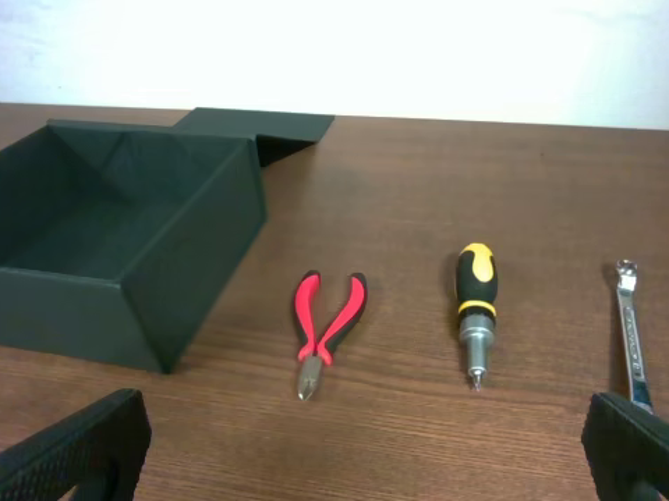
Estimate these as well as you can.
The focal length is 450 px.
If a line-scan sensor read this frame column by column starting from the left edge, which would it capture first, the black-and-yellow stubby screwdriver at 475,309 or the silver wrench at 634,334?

The black-and-yellow stubby screwdriver

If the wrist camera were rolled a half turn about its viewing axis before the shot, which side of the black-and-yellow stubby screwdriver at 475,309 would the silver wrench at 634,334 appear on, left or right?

Left

